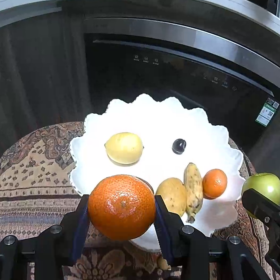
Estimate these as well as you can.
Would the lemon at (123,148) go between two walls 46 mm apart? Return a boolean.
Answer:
false
